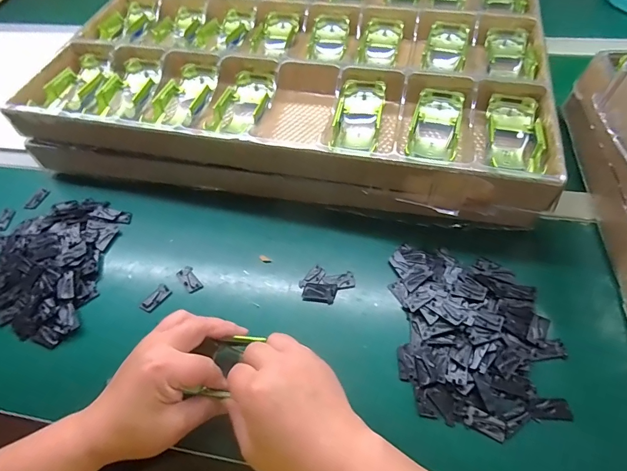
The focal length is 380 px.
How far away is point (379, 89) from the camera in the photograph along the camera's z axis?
469 millimetres

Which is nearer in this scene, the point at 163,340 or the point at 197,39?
the point at 163,340

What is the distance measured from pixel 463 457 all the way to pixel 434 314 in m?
0.123

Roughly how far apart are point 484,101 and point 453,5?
249 millimetres

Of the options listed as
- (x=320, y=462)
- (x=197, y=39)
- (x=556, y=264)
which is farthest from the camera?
(x=197, y=39)

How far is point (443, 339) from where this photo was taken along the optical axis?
378 mm

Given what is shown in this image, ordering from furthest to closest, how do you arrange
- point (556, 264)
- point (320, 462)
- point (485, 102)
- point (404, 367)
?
1. point (556, 264)
2. point (485, 102)
3. point (404, 367)
4. point (320, 462)

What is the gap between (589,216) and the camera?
0.447 m

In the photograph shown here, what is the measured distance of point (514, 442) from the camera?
0.341m

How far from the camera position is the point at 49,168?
545 mm

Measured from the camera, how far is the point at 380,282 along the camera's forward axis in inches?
16.84

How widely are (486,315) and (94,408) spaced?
0.361 metres

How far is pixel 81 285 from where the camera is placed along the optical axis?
44.8cm

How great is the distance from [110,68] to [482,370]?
58.4 cm

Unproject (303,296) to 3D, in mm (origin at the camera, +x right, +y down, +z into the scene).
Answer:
(-10, 66, 425)

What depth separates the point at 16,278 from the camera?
1.479 ft

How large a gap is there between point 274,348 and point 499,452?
8.41 inches

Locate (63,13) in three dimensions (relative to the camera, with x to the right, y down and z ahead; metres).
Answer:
(-0.602, -0.534, 0.908)

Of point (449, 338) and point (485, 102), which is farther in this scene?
point (485, 102)

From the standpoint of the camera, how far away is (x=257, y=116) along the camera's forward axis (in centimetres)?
45.5

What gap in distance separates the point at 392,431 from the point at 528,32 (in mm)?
523

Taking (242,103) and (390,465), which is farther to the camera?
(242,103)

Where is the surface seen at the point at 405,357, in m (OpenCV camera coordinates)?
(0.090, 0.118, 0.379)
